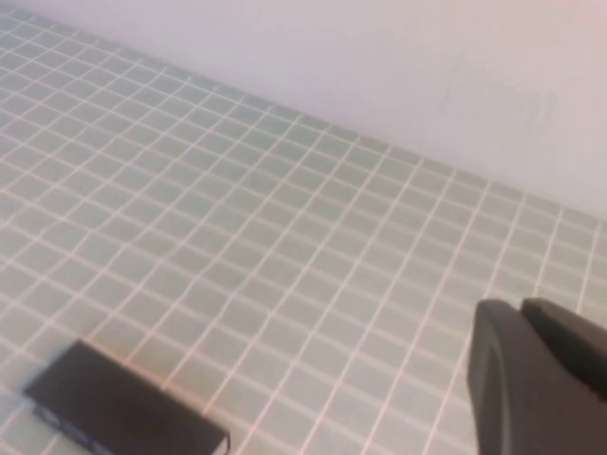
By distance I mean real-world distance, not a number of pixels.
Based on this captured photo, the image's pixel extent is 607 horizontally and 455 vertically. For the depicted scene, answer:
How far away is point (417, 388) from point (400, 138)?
0.39 m

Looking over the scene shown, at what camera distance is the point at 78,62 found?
0.95m

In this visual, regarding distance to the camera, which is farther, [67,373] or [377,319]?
[377,319]

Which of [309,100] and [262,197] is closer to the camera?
[262,197]

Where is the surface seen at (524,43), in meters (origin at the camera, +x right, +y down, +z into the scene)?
(0.256, -0.226, 0.667)

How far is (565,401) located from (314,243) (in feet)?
2.12

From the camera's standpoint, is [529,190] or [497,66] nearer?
[497,66]

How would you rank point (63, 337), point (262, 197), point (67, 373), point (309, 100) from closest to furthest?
point (67, 373) → point (63, 337) → point (262, 197) → point (309, 100)

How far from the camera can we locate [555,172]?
0.75 m

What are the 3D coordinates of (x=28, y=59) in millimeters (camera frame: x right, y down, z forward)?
(-445, -295, 948)

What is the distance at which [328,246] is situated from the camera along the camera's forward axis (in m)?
0.71

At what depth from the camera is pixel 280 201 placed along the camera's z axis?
75.9 centimetres

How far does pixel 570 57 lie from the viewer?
654 mm

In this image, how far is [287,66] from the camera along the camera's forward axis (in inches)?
33.22

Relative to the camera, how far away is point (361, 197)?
775 mm

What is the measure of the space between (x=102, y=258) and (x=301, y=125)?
0.36 m

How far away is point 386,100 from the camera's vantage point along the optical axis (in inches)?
31.54

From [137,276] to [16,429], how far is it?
19.9cm

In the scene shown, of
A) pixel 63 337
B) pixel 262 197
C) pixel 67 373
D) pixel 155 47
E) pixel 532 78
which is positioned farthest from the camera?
pixel 155 47

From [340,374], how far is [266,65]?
49.4cm

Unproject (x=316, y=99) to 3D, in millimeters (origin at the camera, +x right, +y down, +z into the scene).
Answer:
(22, -210, 859)

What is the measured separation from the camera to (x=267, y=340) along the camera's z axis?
60.9 centimetres

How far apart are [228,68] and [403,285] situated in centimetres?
46.0
